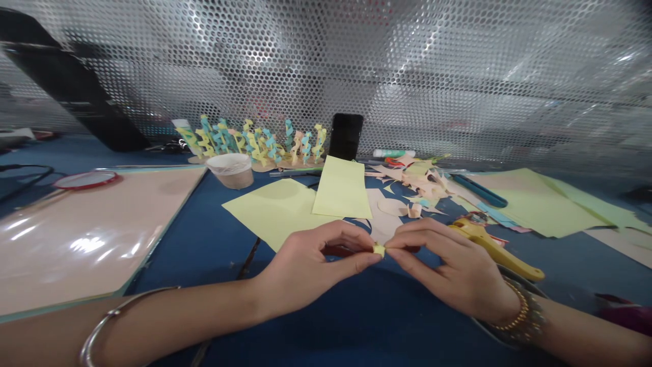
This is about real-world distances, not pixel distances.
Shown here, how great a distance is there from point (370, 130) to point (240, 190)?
37.2cm

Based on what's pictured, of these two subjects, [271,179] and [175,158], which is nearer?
[271,179]

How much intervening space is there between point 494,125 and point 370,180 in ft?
1.30

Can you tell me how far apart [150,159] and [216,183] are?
0.27 m

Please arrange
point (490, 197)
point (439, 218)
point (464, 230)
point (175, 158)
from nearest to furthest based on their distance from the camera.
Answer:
point (464, 230), point (439, 218), point (490, 197), point (175, 158)

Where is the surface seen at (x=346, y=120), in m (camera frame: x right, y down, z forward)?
(0.045, -0.207, 0.401)

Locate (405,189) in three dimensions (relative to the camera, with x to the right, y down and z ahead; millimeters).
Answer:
(177, 20, 369)

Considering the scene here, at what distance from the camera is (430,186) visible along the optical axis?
35.5 cm

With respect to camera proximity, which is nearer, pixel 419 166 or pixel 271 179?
pixel 271 179

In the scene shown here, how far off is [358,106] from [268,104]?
8.55 inches

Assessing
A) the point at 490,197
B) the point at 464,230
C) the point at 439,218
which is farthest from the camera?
the point at 490,197

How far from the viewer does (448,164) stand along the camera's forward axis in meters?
0.50

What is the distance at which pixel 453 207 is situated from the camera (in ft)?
1.06

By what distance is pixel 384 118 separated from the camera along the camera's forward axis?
15.98 inches

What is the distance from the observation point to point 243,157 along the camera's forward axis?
30.7cm

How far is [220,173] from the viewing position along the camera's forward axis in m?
0.28

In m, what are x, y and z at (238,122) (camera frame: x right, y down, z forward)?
(-0.234, -0.209, 0.414)

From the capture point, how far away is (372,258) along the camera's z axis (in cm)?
15.0

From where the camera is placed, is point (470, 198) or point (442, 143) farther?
point (442, 143)

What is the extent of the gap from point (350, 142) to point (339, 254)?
0.36m

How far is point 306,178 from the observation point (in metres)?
0.37

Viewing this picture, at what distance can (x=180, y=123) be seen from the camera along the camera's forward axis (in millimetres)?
379

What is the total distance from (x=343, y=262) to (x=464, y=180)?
430 mm
